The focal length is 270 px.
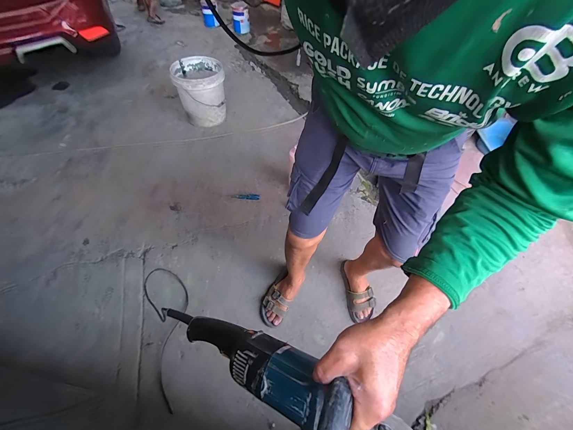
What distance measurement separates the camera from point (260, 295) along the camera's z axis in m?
1.129

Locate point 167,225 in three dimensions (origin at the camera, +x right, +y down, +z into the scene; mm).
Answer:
(-558, 48, 1244)

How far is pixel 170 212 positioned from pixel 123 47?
6.176 ft

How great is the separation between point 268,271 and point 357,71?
3.230 ft

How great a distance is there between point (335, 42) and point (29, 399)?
4.362 ft

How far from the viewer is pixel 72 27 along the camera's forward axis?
4.724 feet

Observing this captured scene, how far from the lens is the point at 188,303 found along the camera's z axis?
3.533ft

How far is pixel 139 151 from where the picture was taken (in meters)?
1.520

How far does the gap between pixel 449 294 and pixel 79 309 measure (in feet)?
4.122

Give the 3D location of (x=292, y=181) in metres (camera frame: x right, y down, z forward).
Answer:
(0.016, -0.084, 0.674)

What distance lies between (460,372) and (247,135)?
5.196ft

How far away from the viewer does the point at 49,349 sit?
0.949 m

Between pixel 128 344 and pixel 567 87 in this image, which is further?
pixel 128 344

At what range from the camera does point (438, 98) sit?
266 mm

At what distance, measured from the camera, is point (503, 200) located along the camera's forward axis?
304 millimetres

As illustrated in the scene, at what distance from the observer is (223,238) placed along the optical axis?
1208 millimetres

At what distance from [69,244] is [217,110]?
1044 mm

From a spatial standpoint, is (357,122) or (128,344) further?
(128,344)

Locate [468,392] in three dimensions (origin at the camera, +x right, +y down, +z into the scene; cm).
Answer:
(72.8, 70.7, 106.0)

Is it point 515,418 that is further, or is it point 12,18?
point 12,18

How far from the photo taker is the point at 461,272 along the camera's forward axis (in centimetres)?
30.1

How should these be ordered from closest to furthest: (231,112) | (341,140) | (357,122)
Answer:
1. (357,122)
2. (341,140)
3. (231,112)

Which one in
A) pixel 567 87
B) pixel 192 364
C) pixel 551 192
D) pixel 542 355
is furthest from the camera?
pixel 542 355
